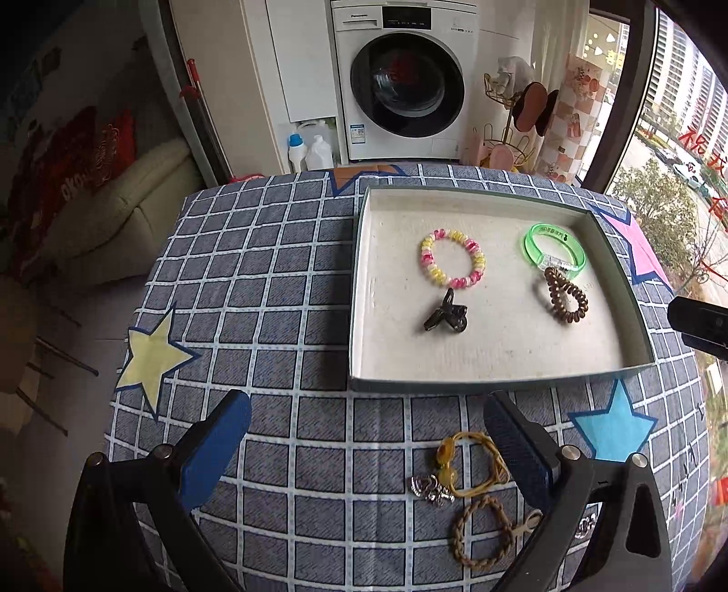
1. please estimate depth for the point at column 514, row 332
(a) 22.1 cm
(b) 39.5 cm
a
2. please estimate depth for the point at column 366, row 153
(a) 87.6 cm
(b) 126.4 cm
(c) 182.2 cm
b
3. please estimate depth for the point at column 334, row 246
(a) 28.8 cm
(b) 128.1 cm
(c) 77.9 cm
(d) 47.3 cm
a
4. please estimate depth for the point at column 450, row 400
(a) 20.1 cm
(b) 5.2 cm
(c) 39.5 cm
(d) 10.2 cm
a
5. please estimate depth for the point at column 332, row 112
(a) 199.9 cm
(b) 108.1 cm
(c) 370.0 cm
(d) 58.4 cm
b
